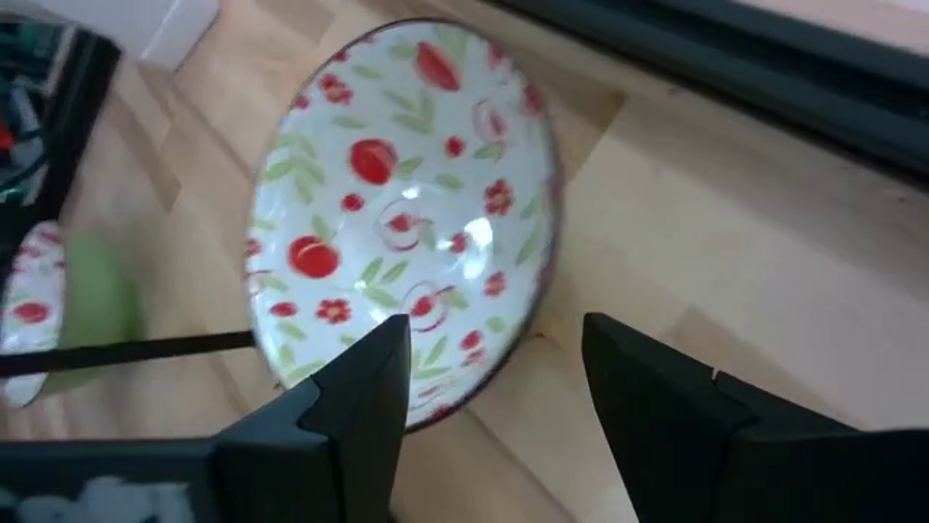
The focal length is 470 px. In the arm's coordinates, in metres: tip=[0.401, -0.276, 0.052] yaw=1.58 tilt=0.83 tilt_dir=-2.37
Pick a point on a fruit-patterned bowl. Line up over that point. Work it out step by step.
Fruit-patterned bowl: pixel (408, 191)
Going straight down, the gripper lands at: (512, 341)
Gap right in the picture ≈ -0.065 m
Gap up in the picture ≈ 0.061 m
Picture right, in the arm's axes = (cos(yaw), sin(yaw)) = (cos(1.58), sin(1.58)) = (-0.009, 1.000)
Picture up, in the arm's axes = (-sin(yaw), cos(yaw)) = (-1.000, -0.009)
Move = gap right × picture right + gap up × picture up = -0.065 × (-0.009, 1.000) + 0.061 × (-1.000, -0.009) = (-0.060, -0.066) m
Goal = tip + move = (0.401, -0.276) + (-0.060, -0.066) = (0.341, -0.342) m
Length of the move = √((-0.060)² + (-0.066)²) = 0.089 m
Lined up to begin with (within 0.02 m)? 0.089 ≥ 0.02, so no
